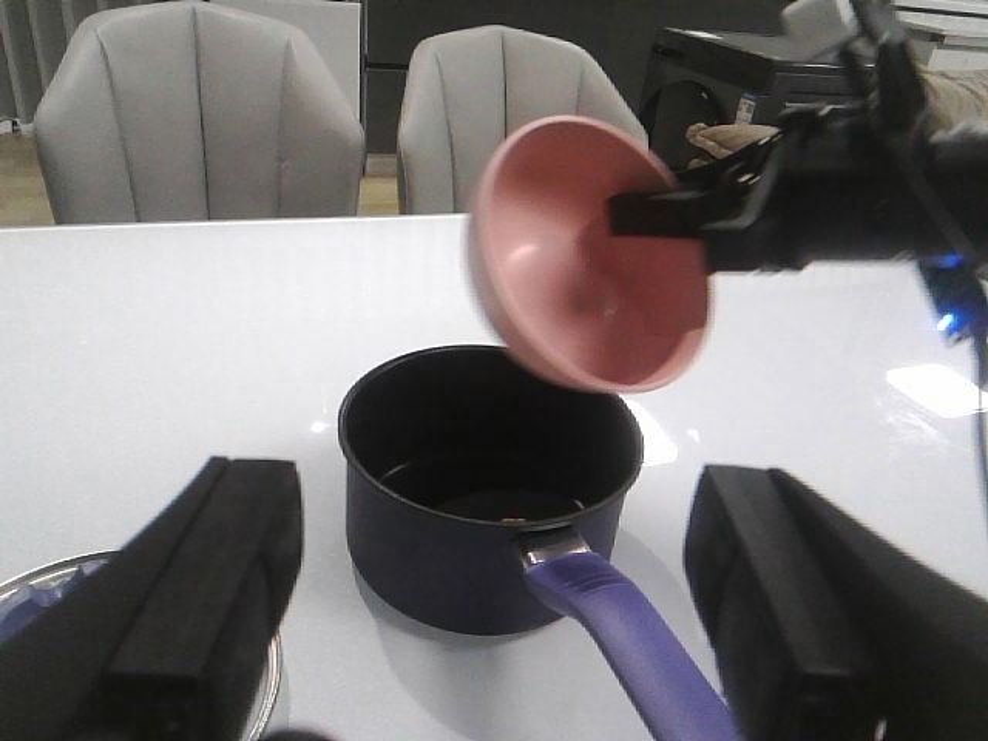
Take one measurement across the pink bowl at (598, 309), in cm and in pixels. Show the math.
Physical size ≈ 13.0 cm
Edge pixels: (588, 119), (588, 389)
Size in the image = 389 - 119 = 270 px
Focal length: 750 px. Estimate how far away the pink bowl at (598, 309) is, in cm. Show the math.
Distance = focal length * physical size / size in the image = 750 * 13.0 / 270 = 36.1 cm
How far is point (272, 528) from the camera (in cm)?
9.0
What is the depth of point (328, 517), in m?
0.47
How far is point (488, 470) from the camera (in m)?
0.51
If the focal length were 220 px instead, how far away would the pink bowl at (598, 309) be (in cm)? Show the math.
Distance = focal length * physical size / size in the image = 220 * 13.0 / 270 = 10.6 cm
